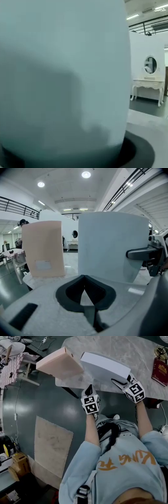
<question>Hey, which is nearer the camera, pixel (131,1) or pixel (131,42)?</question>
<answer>That would be pixel (131,42).</answer>
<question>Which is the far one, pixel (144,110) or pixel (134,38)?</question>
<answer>My answer is pixel (134,38).</answer>
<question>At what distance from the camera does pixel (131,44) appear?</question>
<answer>Approximately 11.2 ft.</answer>
